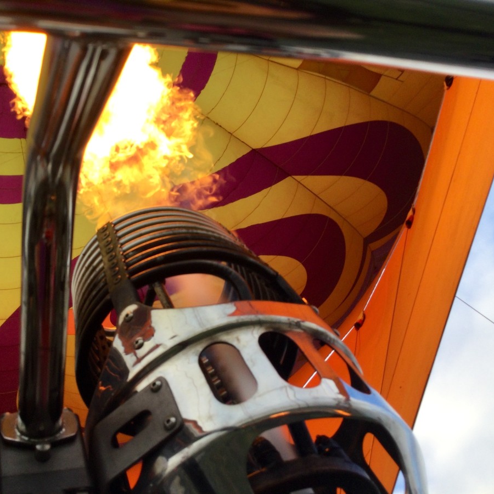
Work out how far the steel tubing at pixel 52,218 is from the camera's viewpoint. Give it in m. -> ~1.01 metres
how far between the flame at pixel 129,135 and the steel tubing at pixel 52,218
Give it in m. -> ~2.49 metres
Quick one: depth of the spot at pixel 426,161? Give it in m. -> ~3.52 metres
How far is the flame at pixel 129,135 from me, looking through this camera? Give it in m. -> ~3.48 metres
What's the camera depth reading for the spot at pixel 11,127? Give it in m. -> ~3.57 metres
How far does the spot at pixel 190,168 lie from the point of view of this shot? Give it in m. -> ~3.56 metres
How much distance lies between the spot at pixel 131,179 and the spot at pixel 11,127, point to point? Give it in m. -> ~0.37 metres
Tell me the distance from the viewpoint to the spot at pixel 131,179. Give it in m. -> ~3.59 metres
